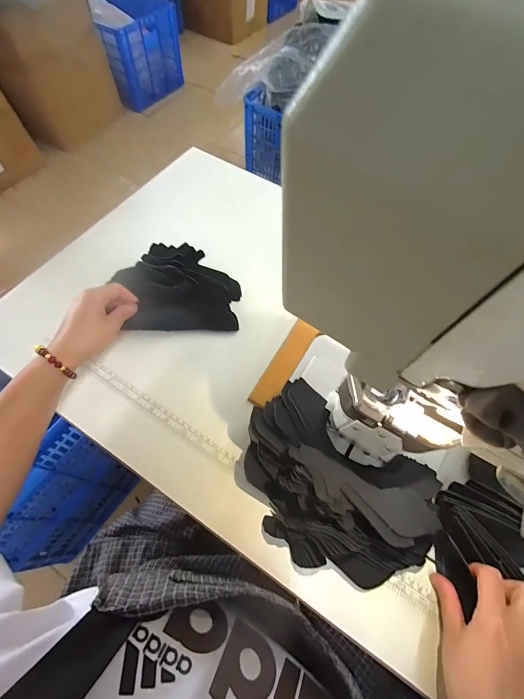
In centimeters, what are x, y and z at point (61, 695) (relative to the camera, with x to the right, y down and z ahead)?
(-11.0, 18.9, 18.3)

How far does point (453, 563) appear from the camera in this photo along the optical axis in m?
0.36

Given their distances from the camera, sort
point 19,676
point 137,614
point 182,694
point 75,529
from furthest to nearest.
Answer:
point 75,529
point 137,614
point 182,694
point 19,676

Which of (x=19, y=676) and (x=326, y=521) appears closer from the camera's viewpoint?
(x=19, y=676)

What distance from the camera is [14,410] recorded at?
1.200 feet

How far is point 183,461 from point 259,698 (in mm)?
229

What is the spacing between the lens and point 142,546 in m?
0.51

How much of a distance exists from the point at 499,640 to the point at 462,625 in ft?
0.11

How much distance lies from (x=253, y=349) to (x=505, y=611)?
379 mm

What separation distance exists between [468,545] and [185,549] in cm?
38.4

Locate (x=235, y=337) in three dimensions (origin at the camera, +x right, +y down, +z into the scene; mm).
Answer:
(-40, -18, 496)

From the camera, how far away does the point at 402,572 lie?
36.9cm

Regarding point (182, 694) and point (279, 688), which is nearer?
point (182, 694)

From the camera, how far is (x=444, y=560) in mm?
375

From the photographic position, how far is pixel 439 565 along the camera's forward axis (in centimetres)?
37.9

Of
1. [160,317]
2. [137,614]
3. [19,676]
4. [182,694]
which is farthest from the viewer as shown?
[160,317]

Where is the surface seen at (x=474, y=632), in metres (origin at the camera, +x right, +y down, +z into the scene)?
(0.189, 0.252, 0.299)

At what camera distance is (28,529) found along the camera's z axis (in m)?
0.74

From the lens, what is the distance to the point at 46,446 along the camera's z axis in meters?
0.63

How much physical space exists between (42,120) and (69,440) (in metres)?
2.00

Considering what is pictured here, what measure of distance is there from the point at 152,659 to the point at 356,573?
0.746 feet

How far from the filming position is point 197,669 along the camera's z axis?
22.3 centimetres

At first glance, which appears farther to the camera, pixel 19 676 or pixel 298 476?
pixel 298 476
